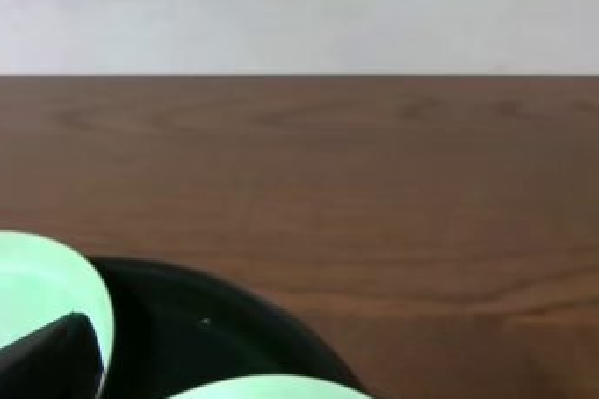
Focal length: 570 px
**Question:** Please tell me the depth of the black tray at pixel column 220, row 315 as seen from the camera. Answer in centimeters.
**Answer:** 31.7

**Question:** how much to nudge the hand left or right for the black tray at pixel column 220, row 315
Answer in centimeters. Use signs: + is right.
**Answer:** -8.5

